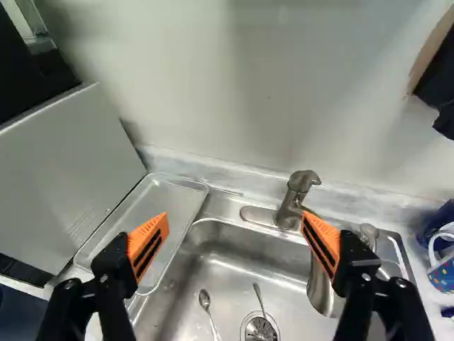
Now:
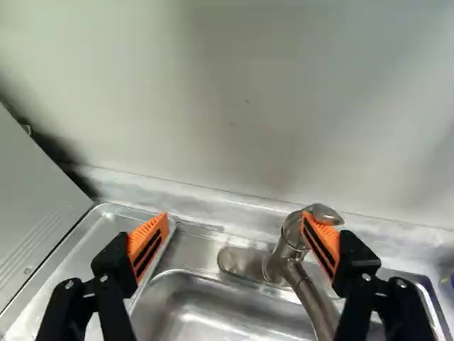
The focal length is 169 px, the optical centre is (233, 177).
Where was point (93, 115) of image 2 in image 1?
[159, 105]
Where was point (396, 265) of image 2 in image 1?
[373, 223]
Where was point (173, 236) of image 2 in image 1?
[206, 198]
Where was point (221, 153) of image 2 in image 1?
[247, 134]
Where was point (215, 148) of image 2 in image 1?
[243, 130]
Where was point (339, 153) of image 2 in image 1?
[328, 133]
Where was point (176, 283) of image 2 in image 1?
[208, 230]
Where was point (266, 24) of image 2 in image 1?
[283, 54]
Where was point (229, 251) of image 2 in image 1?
[248, 208]
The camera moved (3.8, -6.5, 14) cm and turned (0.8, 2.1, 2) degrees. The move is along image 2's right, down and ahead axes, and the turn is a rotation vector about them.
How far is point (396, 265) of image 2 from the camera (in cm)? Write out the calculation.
In image 1: (373, 223)
Lens distortion: small
Corrected for the turn = (373, 223) rotated by (-0.8, -2.1, -2) degrees = (365, 219)
Parallax in y = 219 - 265 = -46 px
Pixels from centre = 219 - 177 = 42 px
Depth = (focal length · move down - pixels from centre · move ahead) / parallax = (169 · (-6.5) - 42 · 14) / (-46) = (-1098.5 - 588) / (-46) = -1686.5 / (-46) = 36.7 cm
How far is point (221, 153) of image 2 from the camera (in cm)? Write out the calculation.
In image 1: (247, 134)
Lens distortion: small
Corrected for the turn = (247, 134) rotated by (-0.8, -2.1, -2) degrees = (239, 136)
Parallax in x = 239 - 221 = 18 px
Pixels from centre = 239 - 233 = 6 px
Depth = (focal length · move right - pixels from centre · move ahead) / parallax = (169 · 3.8 - 6 · 14) / 18 = (642.2 - 84) / 18 = 558.2 / 18 = 31.0 cm
